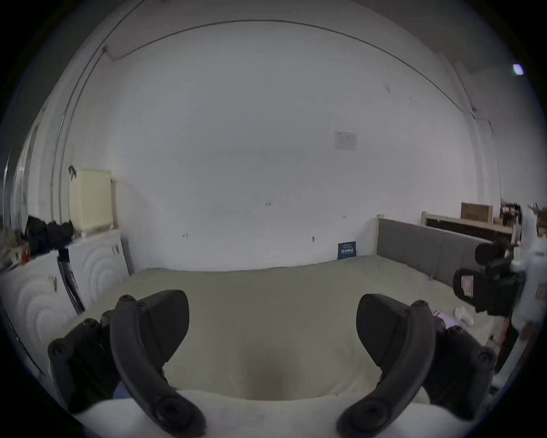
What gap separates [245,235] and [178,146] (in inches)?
33.90

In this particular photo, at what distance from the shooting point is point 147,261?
1095 mm

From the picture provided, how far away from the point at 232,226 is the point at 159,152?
0.850m

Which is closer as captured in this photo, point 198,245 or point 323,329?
point 323,329

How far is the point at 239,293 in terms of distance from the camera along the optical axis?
0.821 m

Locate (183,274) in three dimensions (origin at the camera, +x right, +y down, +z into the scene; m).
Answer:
(-0.658, 0.407, 1.026)

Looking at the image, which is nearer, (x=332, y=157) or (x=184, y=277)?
(x=184, y=277)

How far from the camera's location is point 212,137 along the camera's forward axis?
1053 millimetres

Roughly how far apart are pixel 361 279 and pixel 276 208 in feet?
2.459

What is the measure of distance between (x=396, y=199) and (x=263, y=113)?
4.761 feet

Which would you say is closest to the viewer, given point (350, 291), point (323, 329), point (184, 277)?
point (323, 329)

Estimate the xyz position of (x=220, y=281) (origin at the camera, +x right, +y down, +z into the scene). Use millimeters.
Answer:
(-340, 400, 965)

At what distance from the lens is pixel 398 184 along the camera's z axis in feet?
4.222

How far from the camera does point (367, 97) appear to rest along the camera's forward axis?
3.763ft

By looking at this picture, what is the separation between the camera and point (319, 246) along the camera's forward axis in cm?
124.5

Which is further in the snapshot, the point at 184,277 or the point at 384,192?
the point at 384,192

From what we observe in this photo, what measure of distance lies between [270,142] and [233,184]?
16.15 inches

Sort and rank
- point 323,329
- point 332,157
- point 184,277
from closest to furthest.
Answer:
point 323,329, point 184,277, point 332,157

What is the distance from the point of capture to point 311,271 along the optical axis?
106.7 centimetres

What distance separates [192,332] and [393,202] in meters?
1.809

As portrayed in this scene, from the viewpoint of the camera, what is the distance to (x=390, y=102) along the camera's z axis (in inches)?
46.42

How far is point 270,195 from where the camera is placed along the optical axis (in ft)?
3.794

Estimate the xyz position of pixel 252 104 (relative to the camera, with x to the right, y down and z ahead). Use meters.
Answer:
(-0.160, -0.886, 1.051)
